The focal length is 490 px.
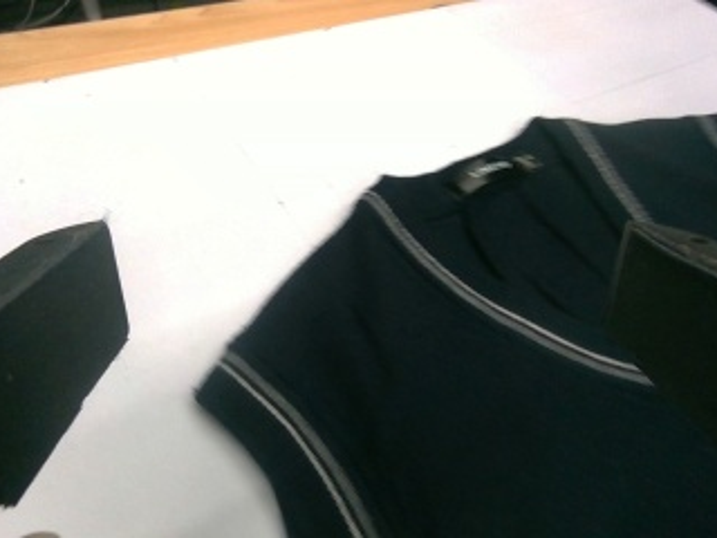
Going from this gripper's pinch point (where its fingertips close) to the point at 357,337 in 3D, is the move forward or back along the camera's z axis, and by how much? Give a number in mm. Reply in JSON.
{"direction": "forward", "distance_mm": 96}

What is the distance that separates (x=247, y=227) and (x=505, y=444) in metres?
0.150

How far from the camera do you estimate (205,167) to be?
0.261m

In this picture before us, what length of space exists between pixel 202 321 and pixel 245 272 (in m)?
0.031

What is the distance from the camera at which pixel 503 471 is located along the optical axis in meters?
0.180

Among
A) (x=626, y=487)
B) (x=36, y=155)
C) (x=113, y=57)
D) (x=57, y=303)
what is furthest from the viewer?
(x=113, y=57)

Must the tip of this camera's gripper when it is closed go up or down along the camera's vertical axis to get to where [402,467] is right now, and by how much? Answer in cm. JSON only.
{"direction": "down", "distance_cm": 7.6}

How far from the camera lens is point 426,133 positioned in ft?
1.011

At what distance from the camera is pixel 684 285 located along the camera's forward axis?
0.075m

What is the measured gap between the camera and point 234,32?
1.255 feet

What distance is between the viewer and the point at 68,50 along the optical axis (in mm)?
336

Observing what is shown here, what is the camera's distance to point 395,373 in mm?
197

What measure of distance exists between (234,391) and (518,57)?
0.346 metres

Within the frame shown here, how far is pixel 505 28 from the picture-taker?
417mm

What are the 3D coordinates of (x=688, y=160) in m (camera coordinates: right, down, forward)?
(0.216, -0.071, 0.323)

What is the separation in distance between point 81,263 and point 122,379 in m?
0.122

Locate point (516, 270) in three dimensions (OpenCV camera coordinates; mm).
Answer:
(78, 1, 243)

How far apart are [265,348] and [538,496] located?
0.378 ft

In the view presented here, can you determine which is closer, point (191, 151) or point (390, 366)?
point (390, 366)

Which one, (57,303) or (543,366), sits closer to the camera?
(57,303)

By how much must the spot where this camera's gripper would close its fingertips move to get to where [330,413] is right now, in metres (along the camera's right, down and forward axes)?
(-0.011, 0.058, 0.073)

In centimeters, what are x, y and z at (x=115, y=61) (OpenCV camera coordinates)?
(-17.1, -14.6, 33.5)

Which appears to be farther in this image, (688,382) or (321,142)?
(321,142)

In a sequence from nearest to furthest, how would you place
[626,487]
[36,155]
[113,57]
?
1. [626,487]
2. [36,155]
3. [113,57]

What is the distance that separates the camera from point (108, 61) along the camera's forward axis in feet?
1.094

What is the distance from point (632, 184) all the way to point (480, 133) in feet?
0.316

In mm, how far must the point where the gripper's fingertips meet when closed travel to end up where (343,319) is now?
103
